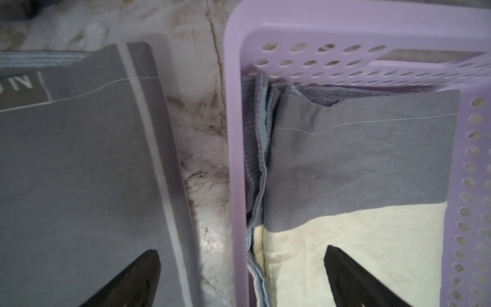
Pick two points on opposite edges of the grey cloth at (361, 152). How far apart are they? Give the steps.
Physical size: about 8.4 cm
Opposite edges: (361, 98), (362, 209)
Size in pixels = sqrt((362 - 361)^2 + (209 - 98)^2) = 111 px
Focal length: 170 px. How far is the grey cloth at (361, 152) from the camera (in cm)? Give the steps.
Depth = focal length * physical size / size in pixels = 170 * 8.4 / 111 = 12.9 cm
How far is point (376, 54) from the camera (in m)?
0.096
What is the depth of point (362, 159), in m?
0.137
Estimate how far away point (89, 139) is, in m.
0.116
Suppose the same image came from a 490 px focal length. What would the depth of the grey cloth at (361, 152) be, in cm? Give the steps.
Depth = focal length * physical size / size in pixels = 490 * 8.4 / 111 = 37.1 cm
